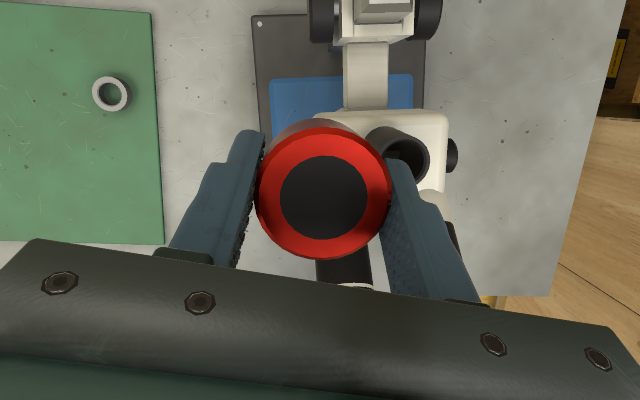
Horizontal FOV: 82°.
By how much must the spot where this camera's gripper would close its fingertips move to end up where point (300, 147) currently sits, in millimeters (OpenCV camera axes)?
(-7, -3, -33)

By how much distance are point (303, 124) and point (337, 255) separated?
0.161ft

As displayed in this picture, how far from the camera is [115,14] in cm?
40.7

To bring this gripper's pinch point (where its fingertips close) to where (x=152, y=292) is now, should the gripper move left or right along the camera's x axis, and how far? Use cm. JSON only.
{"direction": "left", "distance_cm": 2.7}

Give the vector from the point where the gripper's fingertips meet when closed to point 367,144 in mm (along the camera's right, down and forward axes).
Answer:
(15, -4, -30)

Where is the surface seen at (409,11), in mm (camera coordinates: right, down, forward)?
(52, -109, 214)

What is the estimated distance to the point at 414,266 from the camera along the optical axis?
101mm

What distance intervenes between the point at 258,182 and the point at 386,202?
0.145 ft

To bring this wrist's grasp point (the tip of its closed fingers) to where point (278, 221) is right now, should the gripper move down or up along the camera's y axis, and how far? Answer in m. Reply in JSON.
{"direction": "down", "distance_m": 0.021}

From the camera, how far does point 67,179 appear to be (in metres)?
0.45

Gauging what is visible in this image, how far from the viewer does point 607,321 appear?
38.64 inches

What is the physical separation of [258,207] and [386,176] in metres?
0.04

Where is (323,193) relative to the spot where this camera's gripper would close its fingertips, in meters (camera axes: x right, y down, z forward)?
(0.001, 0.012, -0.027)

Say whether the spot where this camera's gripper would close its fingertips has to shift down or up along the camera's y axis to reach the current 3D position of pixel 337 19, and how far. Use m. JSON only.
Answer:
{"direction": "up", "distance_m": 0.110}

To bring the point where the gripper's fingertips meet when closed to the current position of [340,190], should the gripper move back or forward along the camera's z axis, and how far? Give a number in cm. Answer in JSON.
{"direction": "back", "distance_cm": 2.7}

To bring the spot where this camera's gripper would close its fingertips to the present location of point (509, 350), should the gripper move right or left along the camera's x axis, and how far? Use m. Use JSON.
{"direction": "right", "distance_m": 0.032}

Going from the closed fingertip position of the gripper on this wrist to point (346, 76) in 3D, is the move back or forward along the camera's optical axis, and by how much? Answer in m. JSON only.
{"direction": "forward", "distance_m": 0.131}

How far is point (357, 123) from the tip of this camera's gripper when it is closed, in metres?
0.10

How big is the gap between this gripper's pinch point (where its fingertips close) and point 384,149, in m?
0.06

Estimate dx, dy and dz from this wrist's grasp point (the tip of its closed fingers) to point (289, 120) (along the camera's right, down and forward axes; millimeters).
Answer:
(-37, -81, 287)
